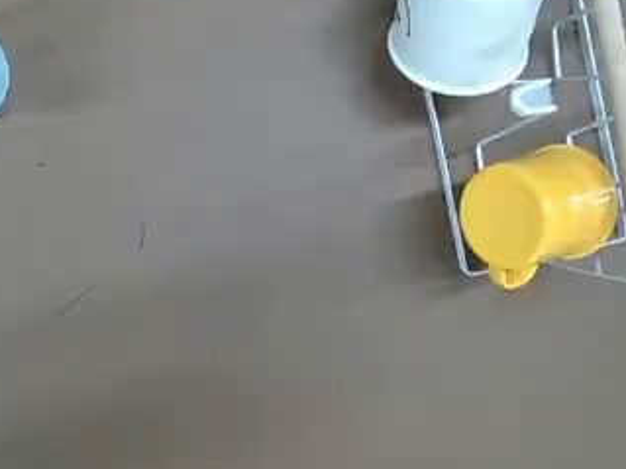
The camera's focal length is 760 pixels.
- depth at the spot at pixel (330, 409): 620 millimeters.
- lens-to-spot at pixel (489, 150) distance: 616 millimeters.
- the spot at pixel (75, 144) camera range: 587 millimeters.
